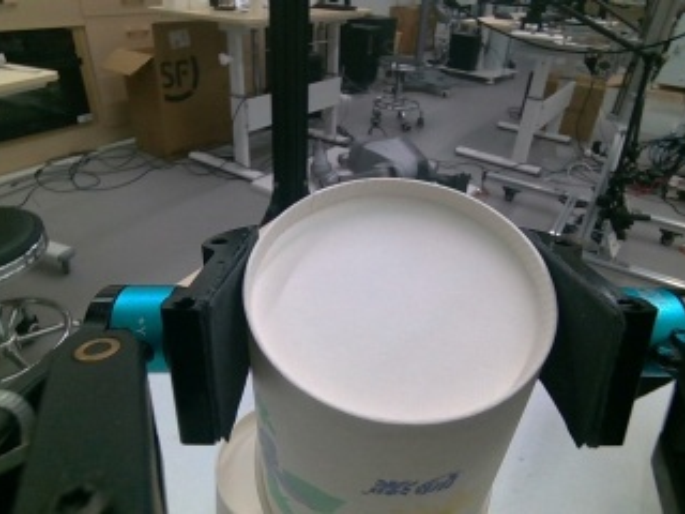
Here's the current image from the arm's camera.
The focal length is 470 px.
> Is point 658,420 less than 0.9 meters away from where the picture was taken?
yes
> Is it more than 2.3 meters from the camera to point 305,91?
no
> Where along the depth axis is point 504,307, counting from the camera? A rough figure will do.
~0.1 meters
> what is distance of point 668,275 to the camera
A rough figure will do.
~1.8 meters
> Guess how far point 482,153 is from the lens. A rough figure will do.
~2.7 meters
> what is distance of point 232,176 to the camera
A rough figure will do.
~2.3 meters
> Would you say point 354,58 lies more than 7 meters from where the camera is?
no
